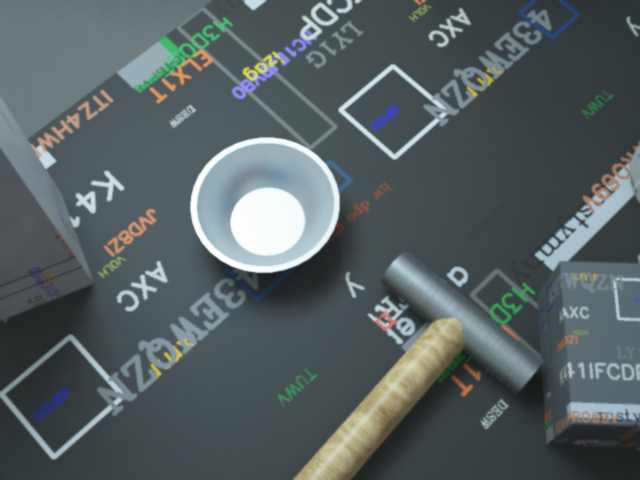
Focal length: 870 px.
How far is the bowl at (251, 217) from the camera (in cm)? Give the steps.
Actual size ≈ 9.4 cm
Edge pixels: (215, 254), (314, 155)
Size in pixels = √((314 - 215)² + (254 - 155)²) = 140 px
Distance = focal length × actual size / size in pixels = 870 × 9.4 / 140 = 58.4 cm
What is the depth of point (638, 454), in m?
0.54
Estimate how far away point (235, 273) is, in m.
0.58
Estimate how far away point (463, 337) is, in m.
0.54
